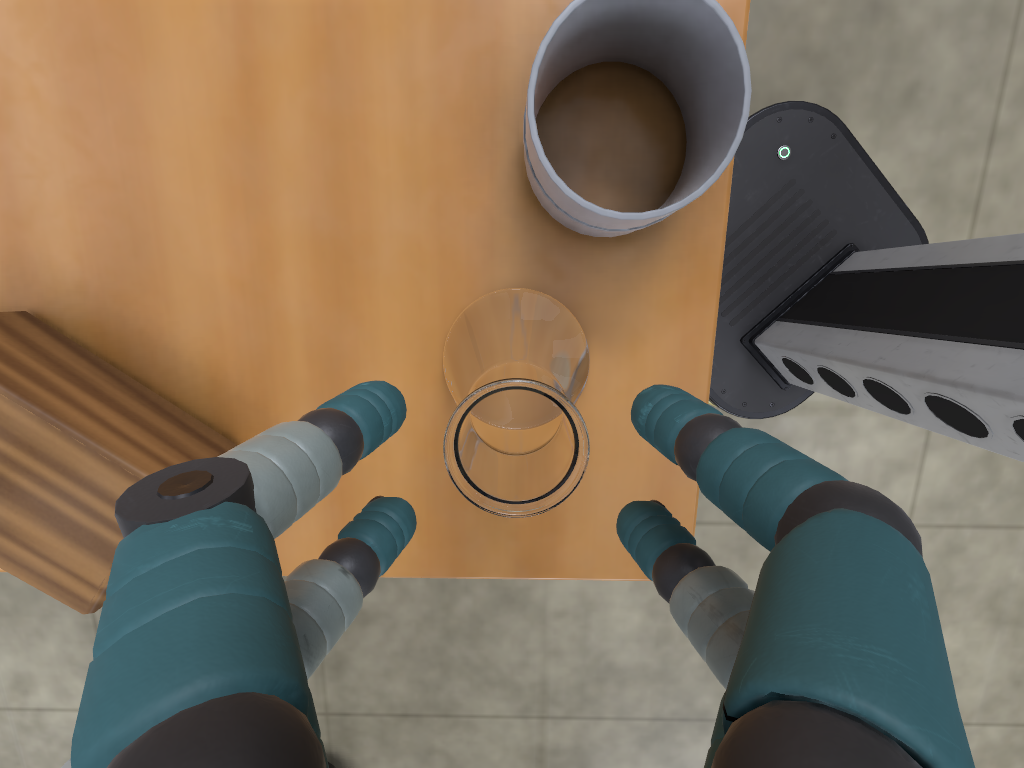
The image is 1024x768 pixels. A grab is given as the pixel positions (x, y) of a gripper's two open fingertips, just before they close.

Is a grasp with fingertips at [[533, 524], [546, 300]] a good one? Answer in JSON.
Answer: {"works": true}

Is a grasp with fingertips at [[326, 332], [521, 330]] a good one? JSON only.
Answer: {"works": false, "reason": "finger_hits_object"}

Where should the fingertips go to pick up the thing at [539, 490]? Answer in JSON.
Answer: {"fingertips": [[422, 417], [609, 417]]}

